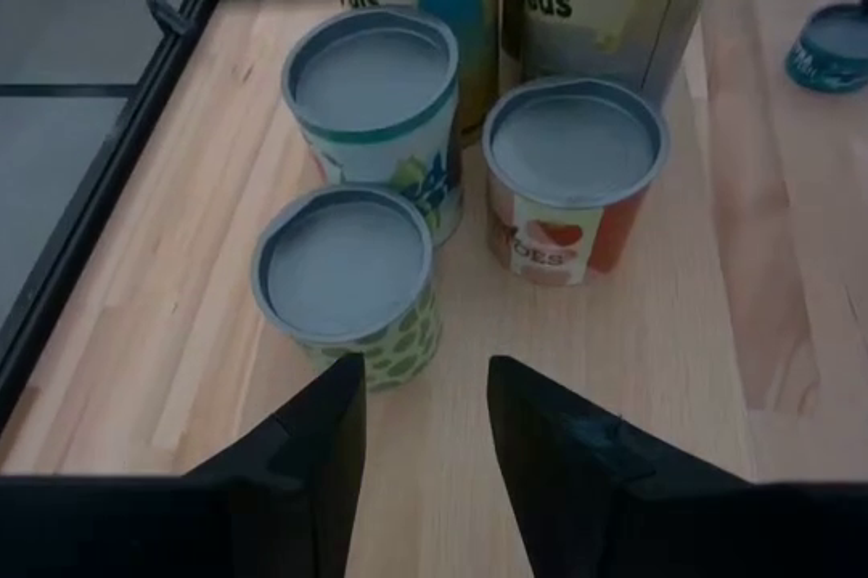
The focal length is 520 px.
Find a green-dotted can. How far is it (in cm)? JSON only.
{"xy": [341, 280], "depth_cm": 18.4}
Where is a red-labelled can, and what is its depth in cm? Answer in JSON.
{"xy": [573, 135], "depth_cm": 19.5}
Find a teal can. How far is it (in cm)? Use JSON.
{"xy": [847, 39], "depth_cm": 40.0}
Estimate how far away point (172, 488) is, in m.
0.036
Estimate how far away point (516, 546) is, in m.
0.181
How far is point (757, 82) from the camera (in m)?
0.433
